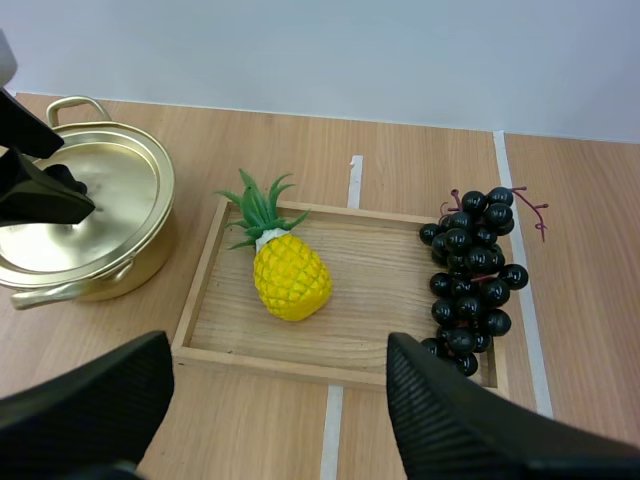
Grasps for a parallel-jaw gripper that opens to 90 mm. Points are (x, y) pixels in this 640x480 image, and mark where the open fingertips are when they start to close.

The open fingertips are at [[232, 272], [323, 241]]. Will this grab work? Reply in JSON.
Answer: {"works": true}

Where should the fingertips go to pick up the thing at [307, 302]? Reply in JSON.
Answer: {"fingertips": [[241, 267], [310, 241]]}

